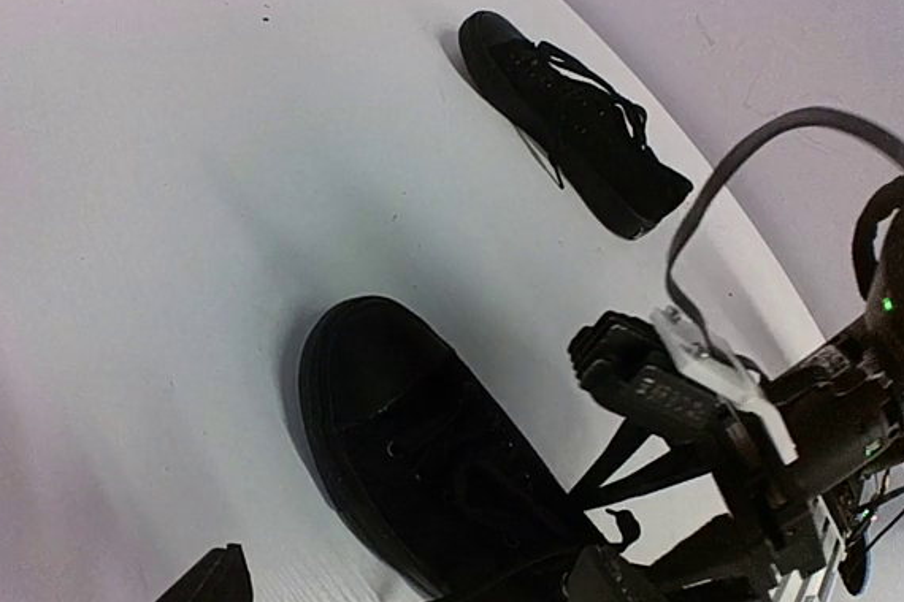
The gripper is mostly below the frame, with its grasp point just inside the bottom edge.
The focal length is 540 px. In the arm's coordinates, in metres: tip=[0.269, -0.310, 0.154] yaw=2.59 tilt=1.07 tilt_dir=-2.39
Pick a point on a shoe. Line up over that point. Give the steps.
Shoe: at (592, 129)
Going straight down, the gripper lands at: (269, 584)
Offset right in the image: about 0.197 m
Offset up in the image: about 0.328 m
Image right, in the arm's axes = (cos(yaw), sin(yaw)) = (cos(2.59), sin(2.59)) = (-0.852, 0.524)
Image up, in the arm's axes = (-sin(yaw), cos(yaw)) = (-0.524, -0.852)
Move = offset right * image right + offset up * image up = 0.197 * (-0.852, 0.524) + 0.328 * (-0.524, -0.852) = (-0.340, -0.176) m
Goal = tip + move = (0.269, -0.310) + (-0.340, -0.176) = (-0.071, -0.486) m
Distance to move = sqrt((-0.340)^2 + (-0.176)^2) = 0.383 m
Lined up already (within 0.02 m)? 0.383 >= 0.02, so no
